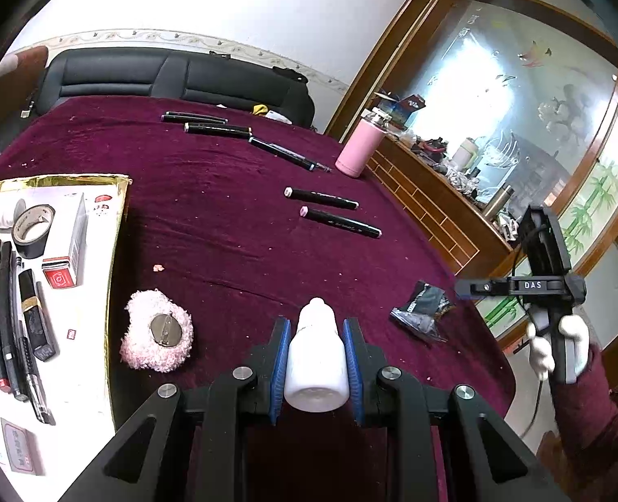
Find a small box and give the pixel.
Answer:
[68, 248]

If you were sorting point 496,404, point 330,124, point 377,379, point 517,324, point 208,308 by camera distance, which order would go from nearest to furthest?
1. point 377,379
2. point 208,308
3. point 496,404
4. point 517,324
5. point 330,124

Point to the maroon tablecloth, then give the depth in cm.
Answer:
(232, 239), 25.7 cm

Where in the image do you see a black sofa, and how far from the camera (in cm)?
(170, 78), 93.6 cm

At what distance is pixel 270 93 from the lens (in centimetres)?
130.5

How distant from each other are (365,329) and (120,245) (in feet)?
0.850

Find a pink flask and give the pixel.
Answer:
[360, 145]

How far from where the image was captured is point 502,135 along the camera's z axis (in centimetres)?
83.5

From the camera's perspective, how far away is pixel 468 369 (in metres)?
0.274

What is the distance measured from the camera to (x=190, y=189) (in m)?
0.284

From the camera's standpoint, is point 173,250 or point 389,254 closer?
point 173,250

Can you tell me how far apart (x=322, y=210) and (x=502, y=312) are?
41.78 inches

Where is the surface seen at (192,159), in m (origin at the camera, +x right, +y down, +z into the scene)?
(-0.179, -0.142, 0.337)

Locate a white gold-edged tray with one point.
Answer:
[89, 297]

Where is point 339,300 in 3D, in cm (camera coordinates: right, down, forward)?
(3.3, 5.4, 26.4)

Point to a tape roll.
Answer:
(32, 229)

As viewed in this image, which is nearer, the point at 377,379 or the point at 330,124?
the point at 377,379

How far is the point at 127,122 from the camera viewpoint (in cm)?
33.6

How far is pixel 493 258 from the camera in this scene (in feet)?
2.635

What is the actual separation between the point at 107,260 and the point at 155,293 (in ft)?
0.166

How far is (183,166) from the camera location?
1.030 feet

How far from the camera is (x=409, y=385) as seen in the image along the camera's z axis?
6.4 centimetres

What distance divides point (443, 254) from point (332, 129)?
3.870 ft
